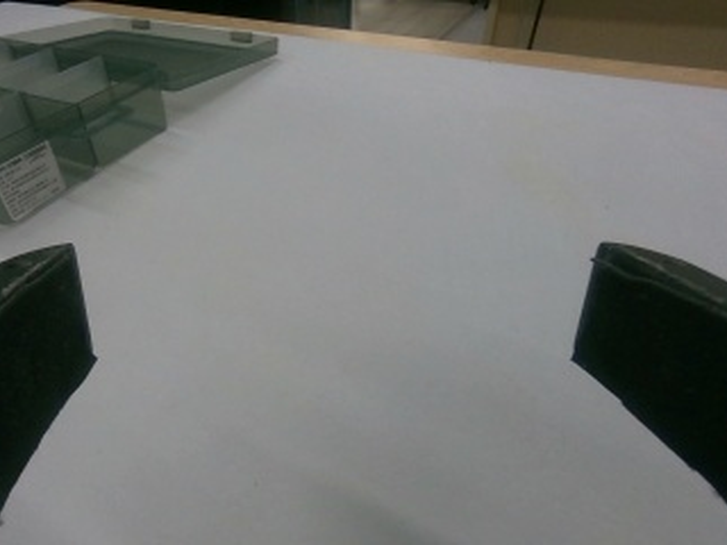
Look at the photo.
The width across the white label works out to 3 cm.
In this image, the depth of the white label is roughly 25 cm.
